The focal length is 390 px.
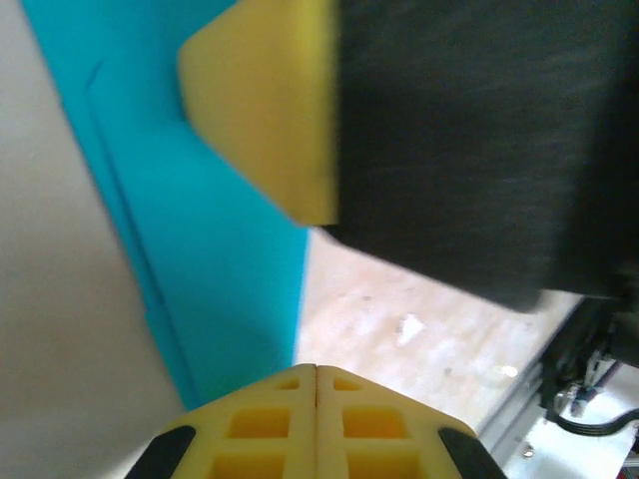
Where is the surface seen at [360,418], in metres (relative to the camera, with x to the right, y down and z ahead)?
(0.009, 0.033, 0.073)

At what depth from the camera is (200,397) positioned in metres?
0.094

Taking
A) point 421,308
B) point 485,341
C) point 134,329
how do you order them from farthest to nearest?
point 485,341 > point 421,308 > point 134,329

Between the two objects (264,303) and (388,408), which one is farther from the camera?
(264,303)

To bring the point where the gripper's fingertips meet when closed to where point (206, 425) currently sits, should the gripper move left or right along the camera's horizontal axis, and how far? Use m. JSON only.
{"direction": "left", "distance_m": 0.019}

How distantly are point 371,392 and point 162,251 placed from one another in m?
0.051

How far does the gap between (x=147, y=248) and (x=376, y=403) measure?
0.053 metres

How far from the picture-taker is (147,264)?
0.078 metres

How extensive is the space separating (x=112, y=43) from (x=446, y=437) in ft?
0.279

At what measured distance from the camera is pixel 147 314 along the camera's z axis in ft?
0.266

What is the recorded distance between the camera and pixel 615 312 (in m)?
0.288

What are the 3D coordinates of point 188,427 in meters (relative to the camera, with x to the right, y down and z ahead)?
(-0.021, 0.030, 0.064)

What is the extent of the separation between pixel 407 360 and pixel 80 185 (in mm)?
125

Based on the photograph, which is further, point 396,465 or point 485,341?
point 485,341

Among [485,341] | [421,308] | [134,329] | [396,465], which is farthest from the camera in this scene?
[485,341]

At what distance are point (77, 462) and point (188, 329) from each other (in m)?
0.033

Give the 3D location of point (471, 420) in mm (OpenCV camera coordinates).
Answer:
(84, 94, 206)

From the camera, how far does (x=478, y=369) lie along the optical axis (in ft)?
0.640

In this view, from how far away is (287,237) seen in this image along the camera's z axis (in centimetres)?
9.9

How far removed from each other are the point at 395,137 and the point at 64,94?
5.4 centimetres

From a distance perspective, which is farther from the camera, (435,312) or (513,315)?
(513,315)

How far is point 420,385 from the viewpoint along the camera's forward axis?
0.162 metres

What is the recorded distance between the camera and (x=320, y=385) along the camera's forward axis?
0.262 ft

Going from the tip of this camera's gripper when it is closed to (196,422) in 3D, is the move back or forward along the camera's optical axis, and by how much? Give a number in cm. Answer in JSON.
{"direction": "back", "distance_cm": 2.8}

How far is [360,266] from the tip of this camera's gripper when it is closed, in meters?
0.040

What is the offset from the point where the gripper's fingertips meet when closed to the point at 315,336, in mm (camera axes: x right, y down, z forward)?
(0, -7, 21)

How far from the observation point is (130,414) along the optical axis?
84mm
